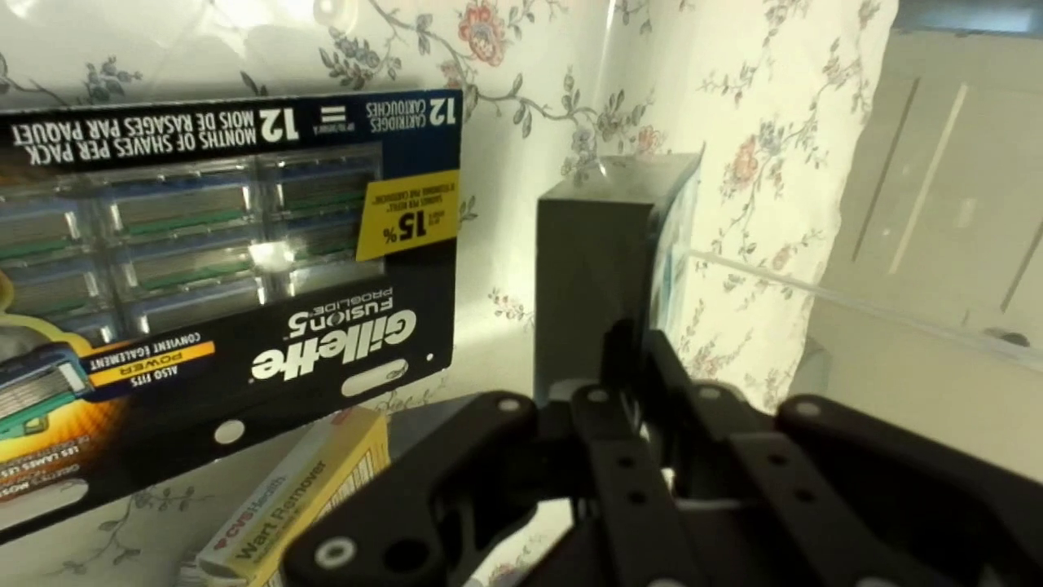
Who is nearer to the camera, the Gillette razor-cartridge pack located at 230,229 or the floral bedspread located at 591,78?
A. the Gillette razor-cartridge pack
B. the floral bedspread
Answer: A.
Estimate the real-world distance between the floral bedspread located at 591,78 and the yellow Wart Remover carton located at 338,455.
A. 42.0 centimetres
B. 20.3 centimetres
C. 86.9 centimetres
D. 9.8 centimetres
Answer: B.
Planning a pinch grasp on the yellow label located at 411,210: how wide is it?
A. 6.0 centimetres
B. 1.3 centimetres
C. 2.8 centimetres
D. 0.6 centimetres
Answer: C.
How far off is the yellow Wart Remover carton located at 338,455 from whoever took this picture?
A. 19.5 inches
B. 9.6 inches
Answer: B.
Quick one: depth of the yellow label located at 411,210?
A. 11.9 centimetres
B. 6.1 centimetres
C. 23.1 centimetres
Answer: C.
